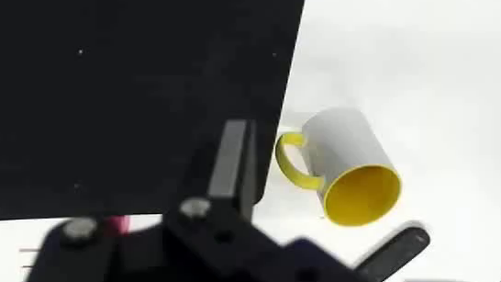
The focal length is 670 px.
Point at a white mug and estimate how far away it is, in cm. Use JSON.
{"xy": [351, 176], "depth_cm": 68.2}
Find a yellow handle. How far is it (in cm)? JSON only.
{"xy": [306, 181], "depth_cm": 65.1}
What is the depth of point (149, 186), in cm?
67.9
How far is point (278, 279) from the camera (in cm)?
9.2
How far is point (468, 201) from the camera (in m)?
0.828
